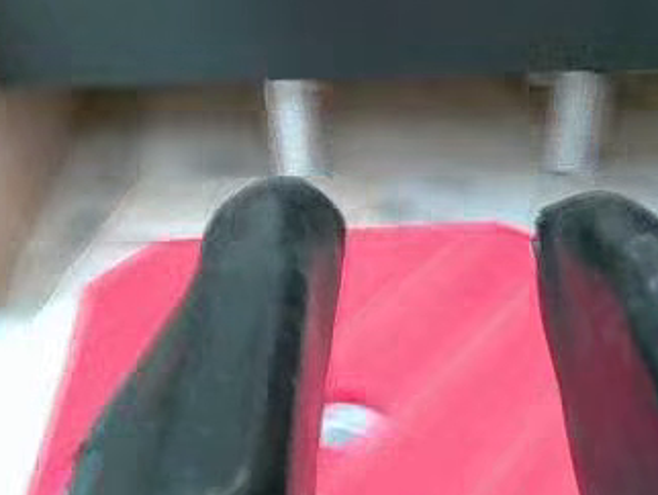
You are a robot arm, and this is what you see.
<question>Need depth of point column 66, row 289 from the camera. I need it in centimetres. A rough figure will do. Just the number.</question>
<answer>107</answer>
<question>Is point column 546, row 285 located more distant from the camera compared to point column 567, row 107?</question>
<answer>No</answer>
<question>What's the distance from my viewpoint to point column 391, row 416? I need it in centimetres. A rough figure will do. Just the number.</question>
<answer>35</answer>
<question>Which lies at a shorter distance from the camera: point column 440, row 428 or point column 217, row 5?</question>
<answer>point column 440, row 428</answer>
<question>Find the real distance, not the image one, between point column 217, row 5 and point column 567, row 107. I need it in centimetres. A rough figure will do. Just the number.</question>
<answer>50</answer>
